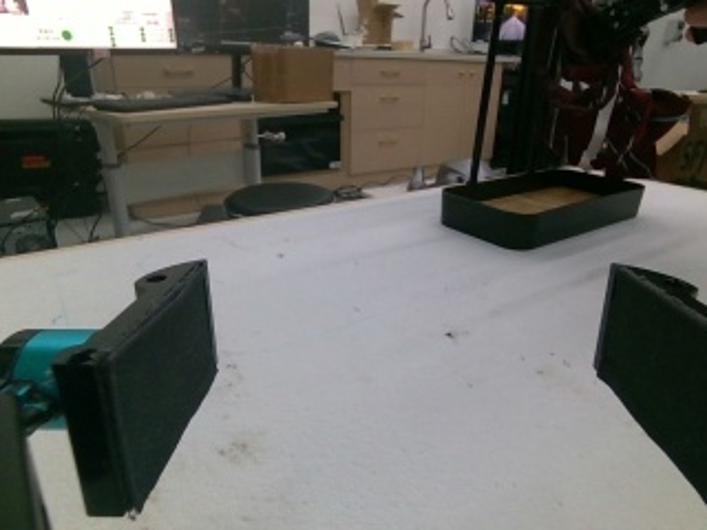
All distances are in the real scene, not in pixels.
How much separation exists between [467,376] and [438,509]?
0.284 ft

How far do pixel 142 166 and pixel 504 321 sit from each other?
179.0 cm

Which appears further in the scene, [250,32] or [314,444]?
[250,32]

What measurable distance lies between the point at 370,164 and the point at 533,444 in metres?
2.310

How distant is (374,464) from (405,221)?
1.182ft

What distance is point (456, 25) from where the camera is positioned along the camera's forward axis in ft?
9.389

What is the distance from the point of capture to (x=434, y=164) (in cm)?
269.5

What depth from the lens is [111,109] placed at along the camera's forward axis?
4.272 feet

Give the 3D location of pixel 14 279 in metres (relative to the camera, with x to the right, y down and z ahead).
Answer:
(-0.243, 0.010, 0.343)

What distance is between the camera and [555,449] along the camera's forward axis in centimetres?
19.3

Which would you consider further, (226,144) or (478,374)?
(226,144)

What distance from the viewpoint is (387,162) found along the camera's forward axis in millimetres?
2496

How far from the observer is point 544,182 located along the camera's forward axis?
0.590m

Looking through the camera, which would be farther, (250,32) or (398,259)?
(250,32)

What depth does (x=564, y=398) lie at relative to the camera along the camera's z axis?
0.741 ft

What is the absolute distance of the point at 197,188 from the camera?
194.4 centimetres

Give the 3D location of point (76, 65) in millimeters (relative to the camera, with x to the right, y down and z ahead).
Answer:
(-862, -622, 1490)

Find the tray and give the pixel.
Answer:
(542, 204)
